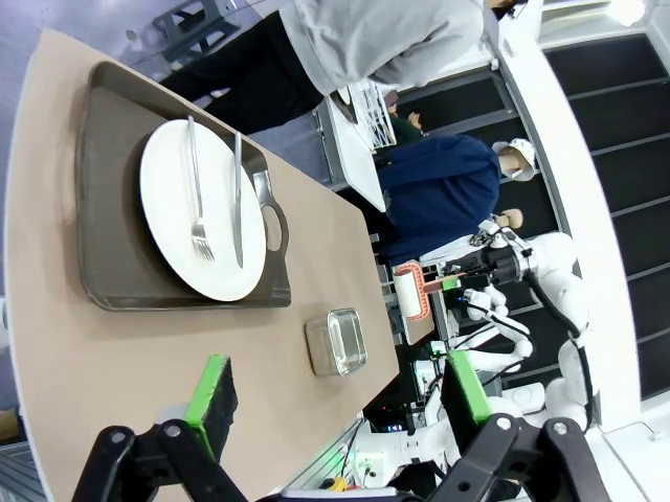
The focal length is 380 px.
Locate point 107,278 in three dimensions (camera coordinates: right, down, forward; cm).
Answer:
(-22.4, 2.2, 33.0)

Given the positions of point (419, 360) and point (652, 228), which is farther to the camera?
point (652, 228)

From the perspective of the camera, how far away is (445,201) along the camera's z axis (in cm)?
186.4

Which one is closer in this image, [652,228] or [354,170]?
[354,170]

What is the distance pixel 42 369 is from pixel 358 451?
3.375 ft

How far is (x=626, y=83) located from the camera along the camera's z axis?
310.6 centimetres

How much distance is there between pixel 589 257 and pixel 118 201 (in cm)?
420.9

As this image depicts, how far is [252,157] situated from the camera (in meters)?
0.643

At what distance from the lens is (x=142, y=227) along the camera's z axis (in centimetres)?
39.0

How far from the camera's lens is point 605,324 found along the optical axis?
3312 mm

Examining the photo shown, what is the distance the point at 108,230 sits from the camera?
0.343 metres

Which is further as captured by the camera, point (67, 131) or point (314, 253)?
point (314, 253)

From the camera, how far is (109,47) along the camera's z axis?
1267 mm

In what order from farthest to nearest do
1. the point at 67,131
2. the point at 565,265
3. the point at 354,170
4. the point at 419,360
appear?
the point at 419,360
the point at 354,170
the point at 565,265
the point at 67,131

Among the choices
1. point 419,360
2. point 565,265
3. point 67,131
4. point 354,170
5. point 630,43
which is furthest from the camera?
point 630,43

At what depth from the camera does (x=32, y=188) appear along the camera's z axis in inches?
10.46

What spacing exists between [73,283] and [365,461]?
103.0 cm

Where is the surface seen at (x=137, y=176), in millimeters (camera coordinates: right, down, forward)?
(-230, -94, 398)

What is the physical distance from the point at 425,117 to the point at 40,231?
442.0 cm

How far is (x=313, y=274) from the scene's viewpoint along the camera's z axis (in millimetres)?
811

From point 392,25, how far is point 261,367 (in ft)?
2.838

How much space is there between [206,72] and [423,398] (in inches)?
78.71

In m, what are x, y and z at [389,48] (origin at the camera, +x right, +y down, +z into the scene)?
(0.148, -0.555, 0.904)
